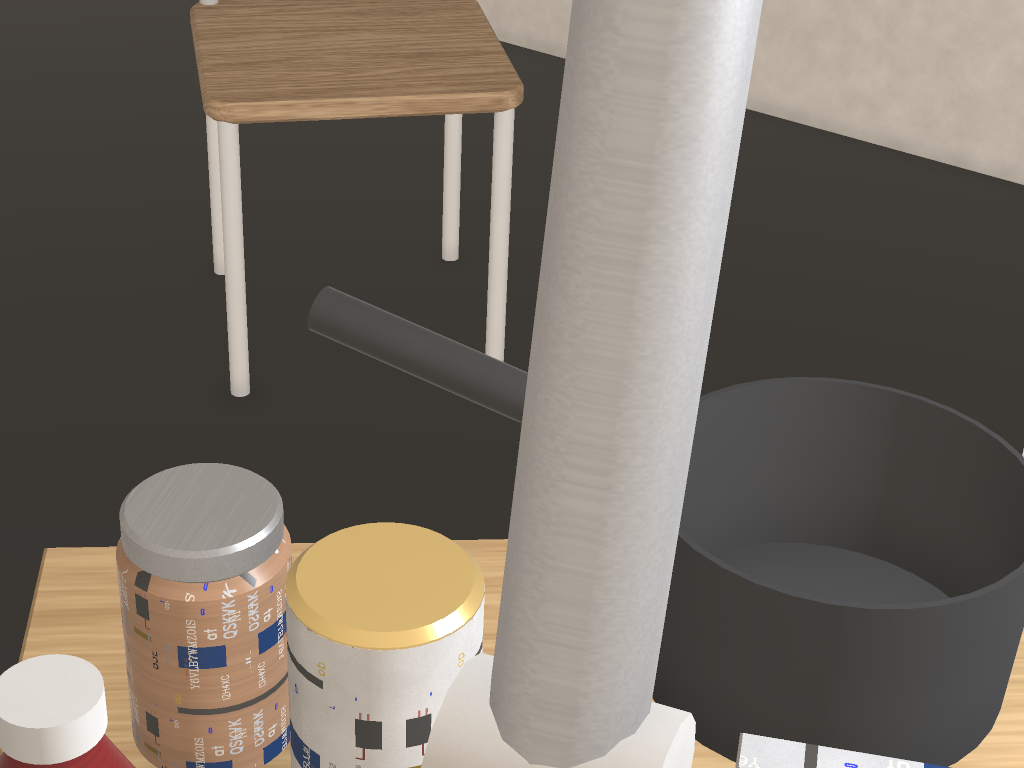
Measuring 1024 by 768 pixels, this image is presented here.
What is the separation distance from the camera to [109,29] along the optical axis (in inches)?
151.37

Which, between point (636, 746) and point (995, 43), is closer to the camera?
point (636, 746)

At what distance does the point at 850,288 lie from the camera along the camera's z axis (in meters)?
2.968

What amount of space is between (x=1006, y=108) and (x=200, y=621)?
289.3 centimetres

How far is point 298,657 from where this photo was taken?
0.653 meters

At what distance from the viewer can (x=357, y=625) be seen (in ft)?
2.081

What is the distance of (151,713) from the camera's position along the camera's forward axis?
701 millimetres

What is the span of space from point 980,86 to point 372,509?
5.199 ft

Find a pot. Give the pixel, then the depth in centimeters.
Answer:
[814, 528], 86.1 centimeters

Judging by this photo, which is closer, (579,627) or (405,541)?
(579,627)

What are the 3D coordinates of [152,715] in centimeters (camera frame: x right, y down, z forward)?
(-14.2, 13.1, 70.1)

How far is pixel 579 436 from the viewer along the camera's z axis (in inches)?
17.90

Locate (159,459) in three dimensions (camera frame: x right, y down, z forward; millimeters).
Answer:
(-487, 104, 2460)

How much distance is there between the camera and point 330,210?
3140 mm

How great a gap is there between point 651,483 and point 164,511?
0.275 m

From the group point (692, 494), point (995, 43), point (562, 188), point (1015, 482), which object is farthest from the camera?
point (995, 43)

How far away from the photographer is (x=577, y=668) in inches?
18.78

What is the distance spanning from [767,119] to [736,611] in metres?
2.962
